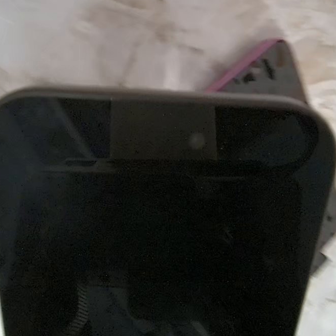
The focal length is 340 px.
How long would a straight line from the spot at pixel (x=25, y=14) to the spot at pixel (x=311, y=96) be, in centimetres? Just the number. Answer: 18.1
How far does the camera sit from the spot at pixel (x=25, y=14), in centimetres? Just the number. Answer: 14.6
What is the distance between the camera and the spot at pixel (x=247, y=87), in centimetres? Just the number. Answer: 19.6
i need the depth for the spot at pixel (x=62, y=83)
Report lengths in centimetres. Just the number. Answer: 15.9
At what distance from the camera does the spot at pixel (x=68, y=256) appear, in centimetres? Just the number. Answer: 7.4
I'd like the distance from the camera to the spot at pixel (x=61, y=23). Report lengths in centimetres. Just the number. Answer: 15.4
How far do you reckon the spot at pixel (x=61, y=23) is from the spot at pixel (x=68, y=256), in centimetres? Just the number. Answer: 11.6
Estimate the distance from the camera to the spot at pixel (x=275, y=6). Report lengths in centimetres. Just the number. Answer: 20.6
